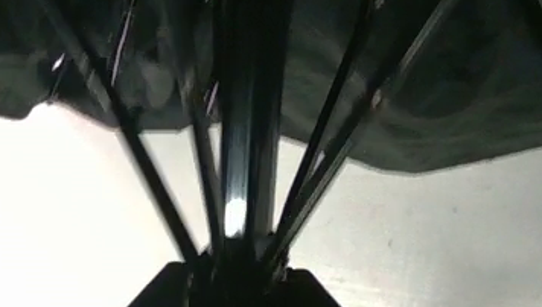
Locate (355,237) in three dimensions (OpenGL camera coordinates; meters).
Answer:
(0.047, -0.048, -0.371)

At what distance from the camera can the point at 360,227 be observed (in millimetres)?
370

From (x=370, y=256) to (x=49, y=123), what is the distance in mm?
249

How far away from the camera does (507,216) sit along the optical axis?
1.106 ft

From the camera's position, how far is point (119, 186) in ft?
1.450

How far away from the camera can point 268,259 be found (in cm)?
12.3

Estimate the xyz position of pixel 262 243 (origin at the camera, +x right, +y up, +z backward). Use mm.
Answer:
(-2, -17, -122)

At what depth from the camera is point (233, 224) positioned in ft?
0.393

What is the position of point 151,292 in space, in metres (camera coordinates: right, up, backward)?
(-0.022, -0.026, -0.119)

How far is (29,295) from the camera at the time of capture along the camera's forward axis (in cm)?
47.6

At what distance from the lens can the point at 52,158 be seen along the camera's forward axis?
46.7cm

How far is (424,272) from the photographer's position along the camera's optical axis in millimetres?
354

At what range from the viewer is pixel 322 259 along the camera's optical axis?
1.245 feet
